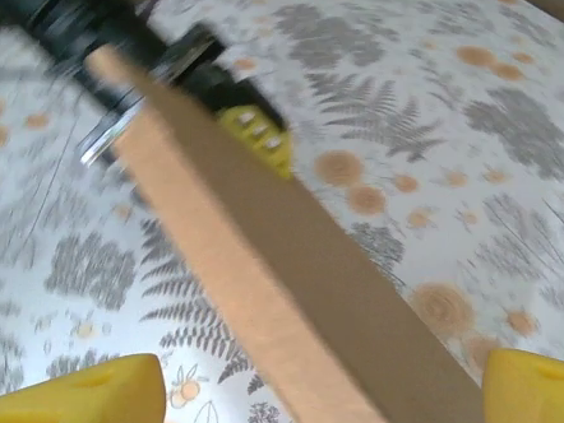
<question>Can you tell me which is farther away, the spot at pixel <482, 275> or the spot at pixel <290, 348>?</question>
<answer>Depth comparison of the spot at pixel <482, 275> and the spot at pixel <290, 348>: the farther is the spot at pixel <482, 275>.</answer>
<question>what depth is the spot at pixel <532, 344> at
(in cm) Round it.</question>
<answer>The scene depth at the spot at pixel <532, 344> is 31 centimeters.</answer>
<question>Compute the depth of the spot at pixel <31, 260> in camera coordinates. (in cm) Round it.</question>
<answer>The estimated depth of the spot at pixel <31, 260> from the camera is 36 centimeters.</answer>
